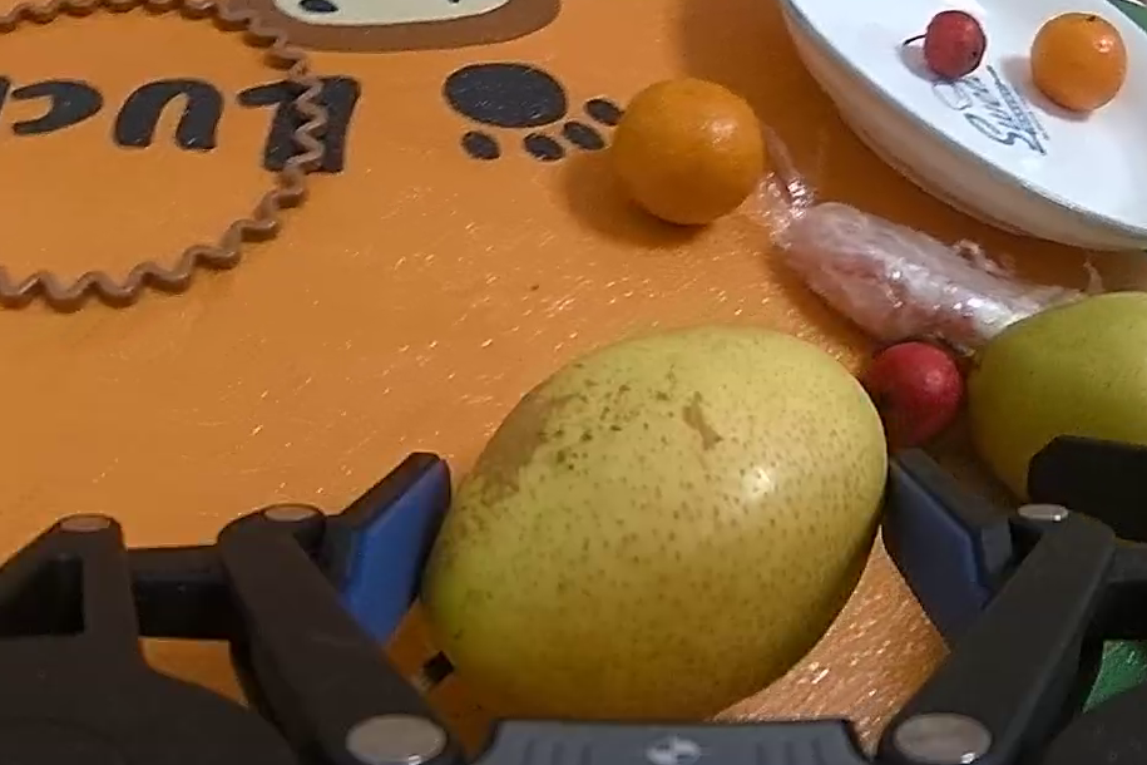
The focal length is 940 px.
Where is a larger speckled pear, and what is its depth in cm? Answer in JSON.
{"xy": [667, 526], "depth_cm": 12.2}
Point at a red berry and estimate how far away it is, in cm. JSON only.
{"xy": [916, 390], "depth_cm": 20.9}
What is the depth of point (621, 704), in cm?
11.7
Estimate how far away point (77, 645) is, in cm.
6.1
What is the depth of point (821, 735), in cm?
6.1
